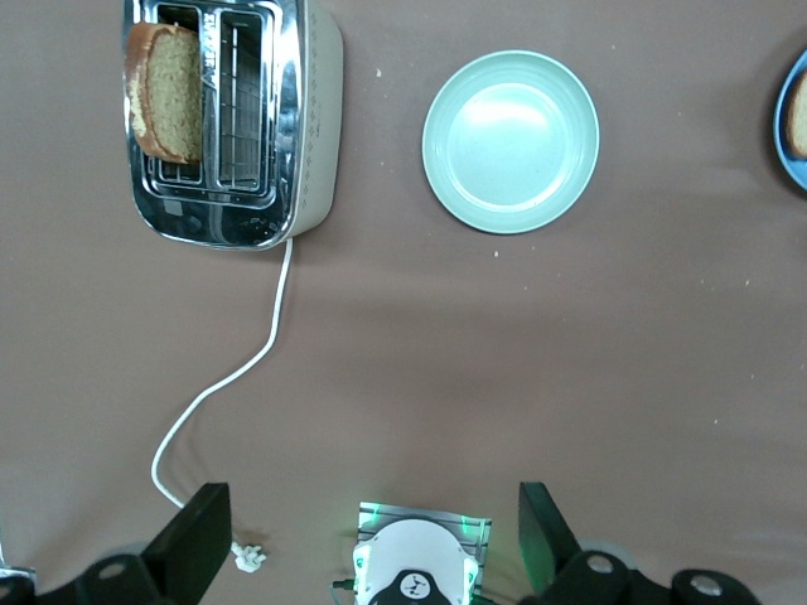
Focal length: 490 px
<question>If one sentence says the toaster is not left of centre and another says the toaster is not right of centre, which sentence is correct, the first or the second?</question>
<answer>the second</answer>
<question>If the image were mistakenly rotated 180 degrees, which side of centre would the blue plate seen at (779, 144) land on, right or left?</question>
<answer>left</answer>
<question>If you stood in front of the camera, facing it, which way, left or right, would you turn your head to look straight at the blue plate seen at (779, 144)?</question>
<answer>left</answer>
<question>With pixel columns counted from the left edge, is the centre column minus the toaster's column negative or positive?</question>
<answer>positive</answer>
